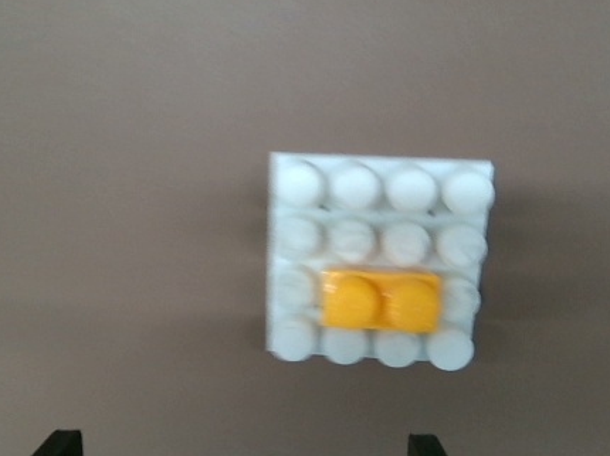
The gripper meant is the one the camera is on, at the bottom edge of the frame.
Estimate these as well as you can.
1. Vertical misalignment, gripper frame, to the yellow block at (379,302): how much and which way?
up: 1.5 cm
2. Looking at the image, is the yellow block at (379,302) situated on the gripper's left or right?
right
